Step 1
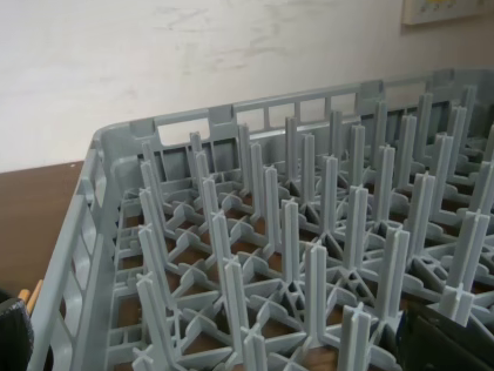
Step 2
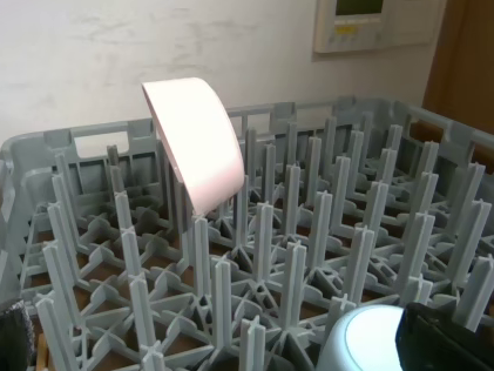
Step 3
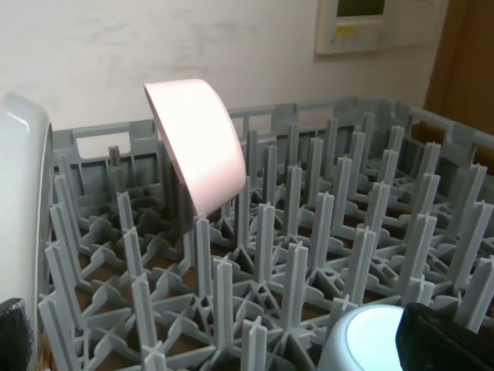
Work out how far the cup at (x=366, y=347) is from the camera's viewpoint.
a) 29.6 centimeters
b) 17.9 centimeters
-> b
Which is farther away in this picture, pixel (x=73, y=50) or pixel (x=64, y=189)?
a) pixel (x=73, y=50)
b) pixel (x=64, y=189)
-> a
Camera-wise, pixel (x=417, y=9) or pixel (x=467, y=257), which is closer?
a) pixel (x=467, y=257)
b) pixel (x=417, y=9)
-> a
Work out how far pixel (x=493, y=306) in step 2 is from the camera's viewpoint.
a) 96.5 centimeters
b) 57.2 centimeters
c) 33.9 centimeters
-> c
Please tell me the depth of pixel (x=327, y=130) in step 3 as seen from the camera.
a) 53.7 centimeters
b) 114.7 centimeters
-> a
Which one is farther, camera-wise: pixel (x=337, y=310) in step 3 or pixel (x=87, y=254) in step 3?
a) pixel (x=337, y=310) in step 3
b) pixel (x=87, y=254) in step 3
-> b
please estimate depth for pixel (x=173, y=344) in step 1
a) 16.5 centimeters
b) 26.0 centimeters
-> b
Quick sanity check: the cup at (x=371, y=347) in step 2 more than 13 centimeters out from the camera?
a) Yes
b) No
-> a
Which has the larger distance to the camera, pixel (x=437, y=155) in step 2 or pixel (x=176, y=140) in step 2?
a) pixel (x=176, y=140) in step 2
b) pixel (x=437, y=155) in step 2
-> b
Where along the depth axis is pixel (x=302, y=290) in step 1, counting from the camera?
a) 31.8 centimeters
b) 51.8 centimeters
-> a
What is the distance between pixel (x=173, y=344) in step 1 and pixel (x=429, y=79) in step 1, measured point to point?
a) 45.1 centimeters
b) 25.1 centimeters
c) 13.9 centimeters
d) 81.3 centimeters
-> a
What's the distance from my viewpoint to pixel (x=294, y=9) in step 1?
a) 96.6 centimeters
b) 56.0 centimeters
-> b
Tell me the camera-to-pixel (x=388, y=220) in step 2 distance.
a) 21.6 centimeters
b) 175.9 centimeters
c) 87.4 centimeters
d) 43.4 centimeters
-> d
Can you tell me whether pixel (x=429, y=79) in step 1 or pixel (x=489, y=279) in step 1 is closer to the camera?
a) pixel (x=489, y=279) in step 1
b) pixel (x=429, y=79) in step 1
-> a
